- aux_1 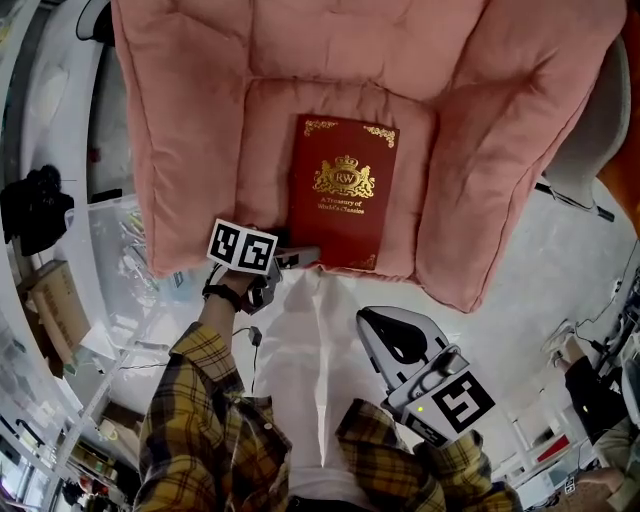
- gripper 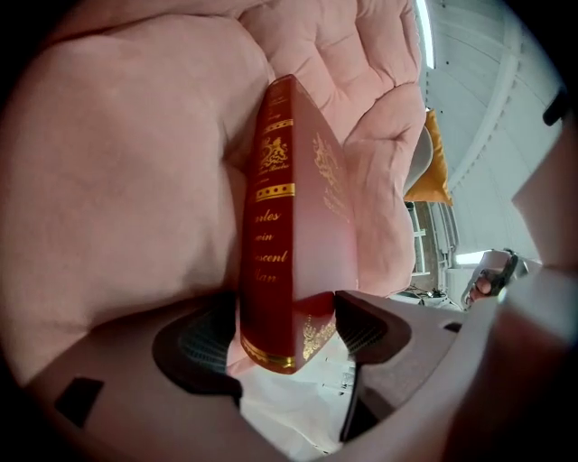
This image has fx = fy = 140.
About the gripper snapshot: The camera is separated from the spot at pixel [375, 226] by 0.262 m.
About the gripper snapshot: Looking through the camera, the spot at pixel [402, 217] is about 0.254 m away.
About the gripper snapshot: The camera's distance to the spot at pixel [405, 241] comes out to 0.246 m.
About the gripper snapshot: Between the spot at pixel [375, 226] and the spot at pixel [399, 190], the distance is 0.117 m.
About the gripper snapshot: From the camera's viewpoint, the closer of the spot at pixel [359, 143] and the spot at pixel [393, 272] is the spot at pixel [393, 272].
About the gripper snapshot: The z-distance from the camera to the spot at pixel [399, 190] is 0.266 m.
